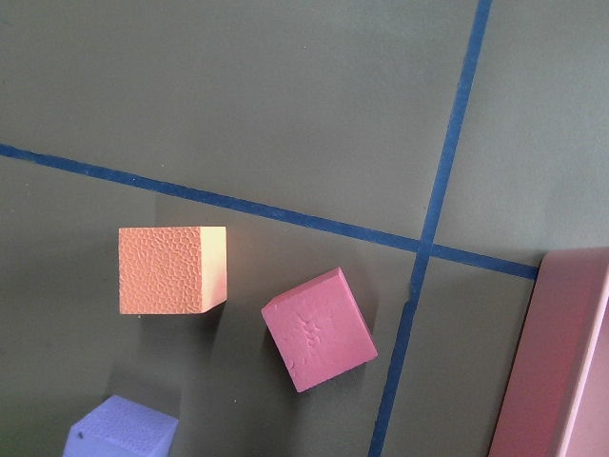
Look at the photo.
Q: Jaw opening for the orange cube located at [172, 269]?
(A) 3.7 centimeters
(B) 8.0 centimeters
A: B
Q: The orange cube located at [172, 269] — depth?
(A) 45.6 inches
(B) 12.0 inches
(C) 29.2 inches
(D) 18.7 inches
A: B
